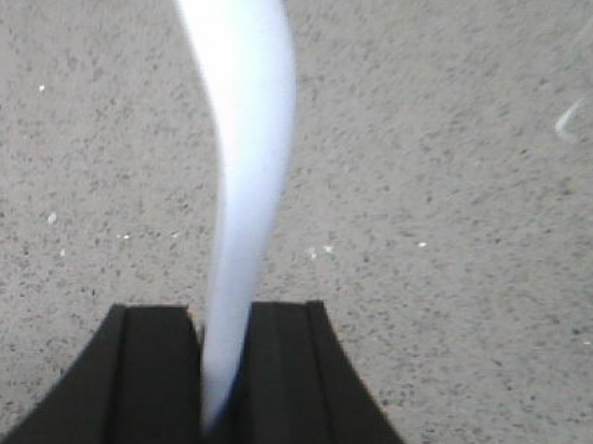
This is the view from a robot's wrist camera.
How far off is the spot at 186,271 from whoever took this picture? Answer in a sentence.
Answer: The spot at 186,271 lies at roughly 0.338m from the camera.
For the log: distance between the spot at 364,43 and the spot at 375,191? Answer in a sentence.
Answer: The estimated distance from the spot at 375,191 to the spot at 364,43 is 0.095m.
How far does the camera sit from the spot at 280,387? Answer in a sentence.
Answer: The image puts the spot at 280,387 at a depth of 0.094m.
